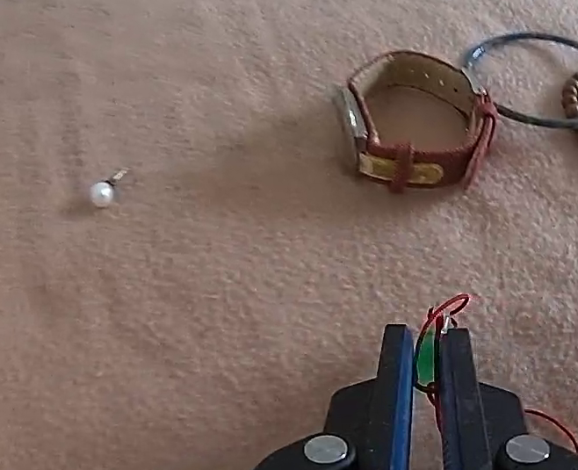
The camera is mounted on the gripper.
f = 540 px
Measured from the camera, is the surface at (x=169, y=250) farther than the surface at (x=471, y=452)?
Yes.
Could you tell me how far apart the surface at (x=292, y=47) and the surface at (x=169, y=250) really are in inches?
Measured point to point, the surface at (x=292, y=47) and the surface at (x=169, y=250) are 4.3 in apart.
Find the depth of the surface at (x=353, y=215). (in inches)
The surface at (x=353, y=215) is at a depth of 6.9 in.
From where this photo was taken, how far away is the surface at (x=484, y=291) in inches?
The depth of the surface at (x=484, y=291) is 6.2 in.
